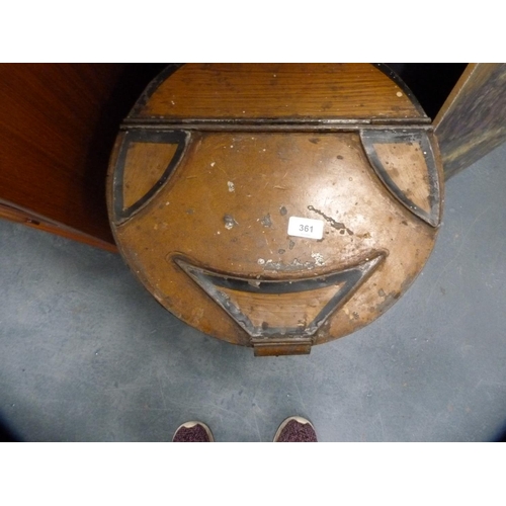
1. please estimate depth for pixel <285, 95>
[A] 0.373 m
[B] 0.793 m
B
2. Depth reading at the white auction label @ <306, 228>?
[A] 1.561 m
[B] 0.380 m
[C] 0.188 m
[D] 0.771 m
D
3. Find the distance between the purple shoe @ <296, 430> and the camera.
[A] 1.762 m
[B] 4.799 m
[C] 2.908 m
[D] 1.067 m
D
